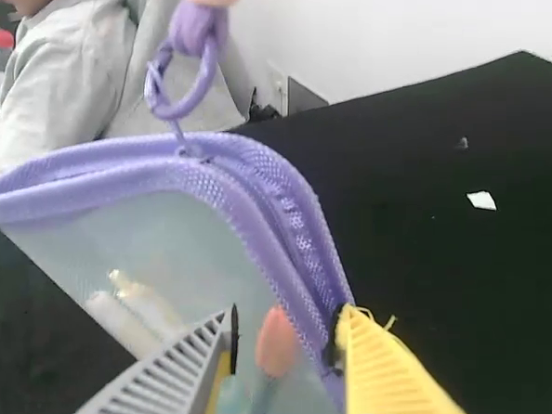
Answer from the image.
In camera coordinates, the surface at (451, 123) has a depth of 52 centimeters.
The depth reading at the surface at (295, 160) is 49 centimeters.
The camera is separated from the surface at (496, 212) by 41 centimeters.
